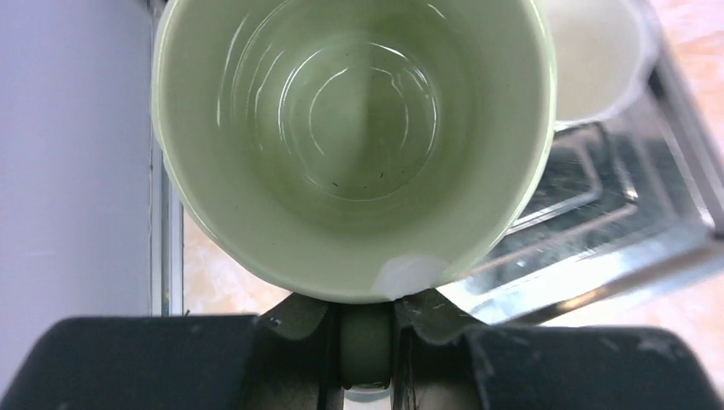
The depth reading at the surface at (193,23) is 85 millimetres.
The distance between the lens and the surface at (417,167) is 138 millimetres.
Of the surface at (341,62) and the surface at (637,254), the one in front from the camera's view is the surface at (341,62).
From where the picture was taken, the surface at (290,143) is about 133 millimetres away.
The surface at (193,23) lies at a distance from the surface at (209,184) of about 38 millimetres.
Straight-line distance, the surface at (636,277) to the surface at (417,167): 255 millimetres.
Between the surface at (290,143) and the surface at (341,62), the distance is 36 millimetres.
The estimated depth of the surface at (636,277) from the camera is 288 millimetres.
